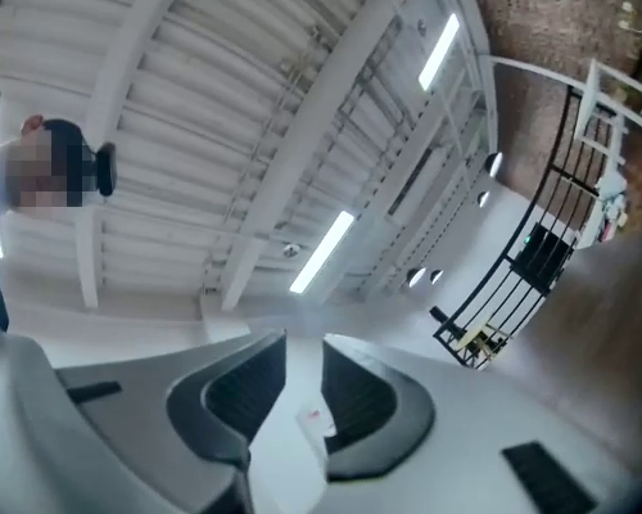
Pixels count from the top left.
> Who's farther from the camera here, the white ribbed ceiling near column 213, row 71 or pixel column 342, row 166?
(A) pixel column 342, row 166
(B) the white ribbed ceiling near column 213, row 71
A
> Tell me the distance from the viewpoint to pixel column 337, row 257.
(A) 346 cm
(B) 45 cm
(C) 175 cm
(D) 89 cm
A
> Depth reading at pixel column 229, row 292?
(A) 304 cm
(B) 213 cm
B
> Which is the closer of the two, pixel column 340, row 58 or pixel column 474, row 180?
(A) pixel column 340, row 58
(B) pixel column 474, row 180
A
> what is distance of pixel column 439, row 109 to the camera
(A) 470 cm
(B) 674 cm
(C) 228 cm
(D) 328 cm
C
